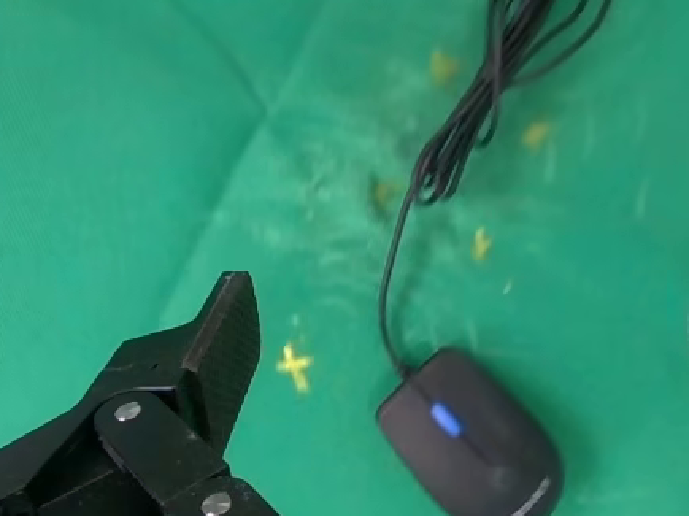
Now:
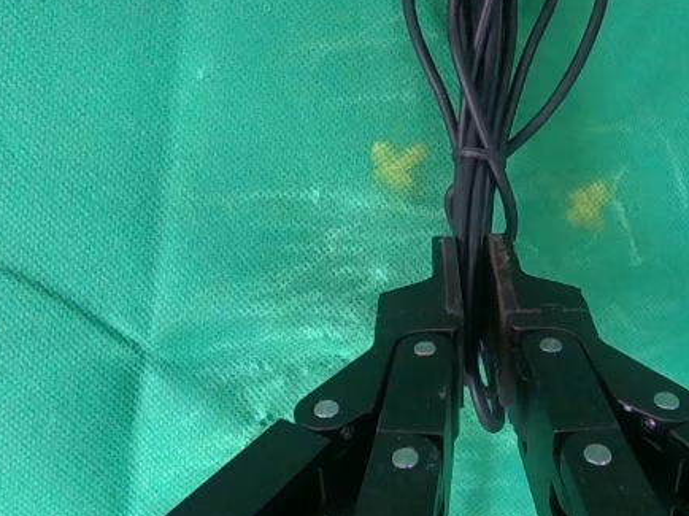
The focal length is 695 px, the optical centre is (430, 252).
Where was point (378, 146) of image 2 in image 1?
[436, 51]
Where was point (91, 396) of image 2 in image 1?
[226, 128]
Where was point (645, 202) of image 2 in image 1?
[566, 145]
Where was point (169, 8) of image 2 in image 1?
out of view
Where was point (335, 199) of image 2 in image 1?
[402, 70]
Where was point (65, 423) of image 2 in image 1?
[206, 138]
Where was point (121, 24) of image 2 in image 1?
out of view
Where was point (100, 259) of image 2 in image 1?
[263, 51]
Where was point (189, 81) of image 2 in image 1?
out of view
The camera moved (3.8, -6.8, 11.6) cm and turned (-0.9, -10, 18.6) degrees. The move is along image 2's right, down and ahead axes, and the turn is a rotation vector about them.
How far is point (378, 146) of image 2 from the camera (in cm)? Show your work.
Match in image 1: (436, 51)
Lens distortion: small
Without the rotation = (436, 51) rotated by (0.9, 10, -18.6) degrees = (489, 27)
Parallax in y = 27 - 146 = -119 px
Pixels from centre = 27 - 252 = -225 px
Depth = (focal length * move down - pixels from centre * move ahead) / parallax = (695 * (-6.8) - (-225) * 11.6) / (-119) = (-4726 - (-2610)) / (-119) = -2116 / (-119) = 17.8 cm
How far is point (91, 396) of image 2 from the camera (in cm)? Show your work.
Match in image 1: (226, 128)
Lens distortion: small
Without the rotation = (226, 128) rotated by (0.9, 10, -18.6) degrees = (321, 172)
Parallax in x = 321 - 91 = 230 px
Pixels from centre = 321 - 430 = -109 px
Depth = (focal length * move right - pixels from centre * move ahead) / parallax = (695 * 3.8 - (-109) * 11.6) / 230 = (2641 - (-1264.4)) / 230 = 3905.4 / 230 = 17.0 cm
